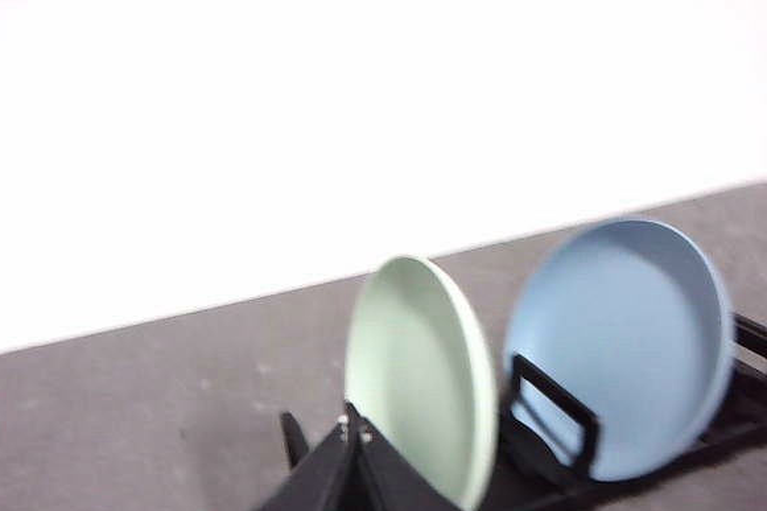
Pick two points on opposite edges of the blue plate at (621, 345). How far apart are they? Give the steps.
Actual span ≈ 18.3 cm
Edges: (557, 250), (700, 435)
Span in the image = √((700 − 557)² + (435 − 250)²) = 234 px
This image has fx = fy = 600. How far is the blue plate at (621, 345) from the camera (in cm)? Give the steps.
Distance from the camera = focal length × actual span ÷ span in the image = 600 × 18.3 ÷ 234 = 46.9 cm
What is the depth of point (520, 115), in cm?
85.9
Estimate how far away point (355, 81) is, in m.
0.768
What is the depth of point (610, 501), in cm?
44.6
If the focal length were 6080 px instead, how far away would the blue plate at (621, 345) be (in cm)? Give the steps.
Distance from the camera = focal length × actual span ÷ span in the image = 6080 × 18.3 ÷ 234 = 475.5 cm
